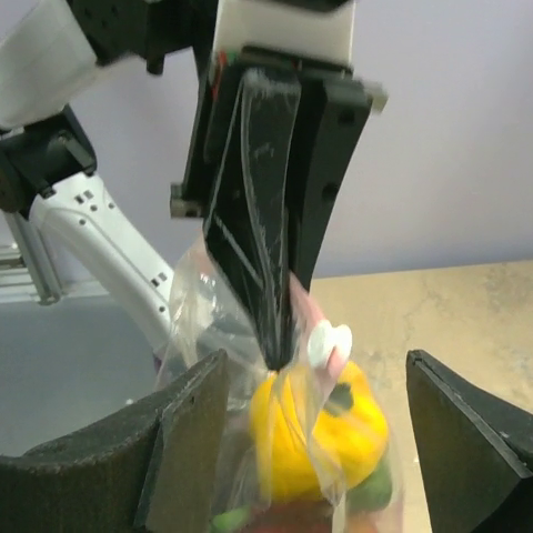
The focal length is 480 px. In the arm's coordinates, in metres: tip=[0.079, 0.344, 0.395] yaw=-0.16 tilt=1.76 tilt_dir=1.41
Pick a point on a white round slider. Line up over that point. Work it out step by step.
White round slider: pixel (330, 338)
Where the gripper would land: (318, 362)
Offset right in the picture ≈ 0.004 m
Offset up in the picture ≈ 0.007 m
Picture right, in the arm's axes = (cos(yaw), sin(yaw)) = (cos(-0.16), sin(-0.16)) = (0.987, -0.159)
Picture up, in the arm's axes = (-sin(yaw), cos(yaw)) = (0.159, 0.987)
Move = offset right × picture right + offset up × picture up = 0.004 × (0.987, -0.159) + 0.007 × (0.159, 0.987) = (0.005, 0.006) m
Goal = tip + move = (0.079, 0.344) + (0.005, 0.006) = (0.084, 0.350) m
Length of the move = √(0.005² + 0.006²) = 0.008 m
Lined up before the move (within 0.02 m)? 0.008 < 0.02, so yes
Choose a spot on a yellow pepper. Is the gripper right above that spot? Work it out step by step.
Yellow pepper: pixel (349, 432)
Where the gripper would land: (318, 362)
Offset right in the picture ≈ 0.018 m
Offset up in the picture ≈ 0.054 m (measured in the arm's xy plane; from this camera angle, the point appears below the landing spot)
Picture right, in the arm's axes = (cos(yaw), sin(yaw)) = (cos(-0.16), sin(-0.16)) = (0.987, -0.159)
Picture up, in the arm's axes = (-sin(yaw), cos(yaw)) = (0.159, 0.987)
Move = offset right × picture right + offset up × picture up = 0.018 × (0.987, -0.159) + 0.054 × (0.159, 0.987) = (0.026, 0.050) m
Goal = tip + move = (0.079, 0.344) + (0.026, 0.050) = (0.105, 0.394) m
Length of the move = √(0.026² + 0.050²) = 0.056 m
Lined up (within 0.02 m)? 0.056 ≥ 0.02, so no
